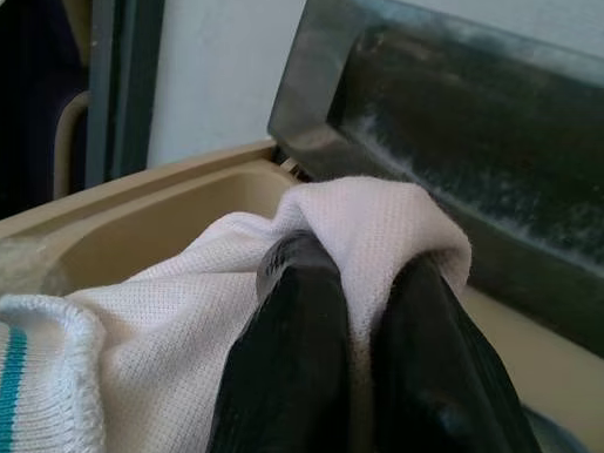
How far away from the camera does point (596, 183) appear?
320mm

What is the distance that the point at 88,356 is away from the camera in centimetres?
8.5

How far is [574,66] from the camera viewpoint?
1.007ft

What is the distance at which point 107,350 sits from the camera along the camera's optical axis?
9.0cm

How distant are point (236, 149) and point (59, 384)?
0.372 meters

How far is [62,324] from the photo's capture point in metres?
0.091

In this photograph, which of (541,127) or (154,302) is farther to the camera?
(541,127)

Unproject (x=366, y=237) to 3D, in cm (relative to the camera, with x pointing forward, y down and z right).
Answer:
(7.3, 0.2, 1.0)

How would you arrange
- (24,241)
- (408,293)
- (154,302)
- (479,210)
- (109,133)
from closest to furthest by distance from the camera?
(408,293) → (154,302) → (24,241) → (479,210) → (109,133)

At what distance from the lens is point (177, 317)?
0.321ft

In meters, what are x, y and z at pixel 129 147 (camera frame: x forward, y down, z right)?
(0.789, -0.131, -0.284)

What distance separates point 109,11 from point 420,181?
53.9cm

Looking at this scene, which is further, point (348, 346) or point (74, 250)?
point (74, 250)

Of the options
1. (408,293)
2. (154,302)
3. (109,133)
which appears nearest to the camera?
(408,293)

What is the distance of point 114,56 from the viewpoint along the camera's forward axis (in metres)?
0.707

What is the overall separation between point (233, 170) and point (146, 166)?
1.528ft

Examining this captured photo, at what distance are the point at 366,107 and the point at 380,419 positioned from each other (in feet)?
1.177

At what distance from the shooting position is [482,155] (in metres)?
0.357

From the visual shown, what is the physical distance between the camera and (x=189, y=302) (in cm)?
10.2

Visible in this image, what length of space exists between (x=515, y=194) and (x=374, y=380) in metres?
0.326

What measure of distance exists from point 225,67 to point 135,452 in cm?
66.4

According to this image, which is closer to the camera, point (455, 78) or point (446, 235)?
point (446, 235)

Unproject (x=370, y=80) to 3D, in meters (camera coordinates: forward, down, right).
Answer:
(0.386, -0.119, 0.056)
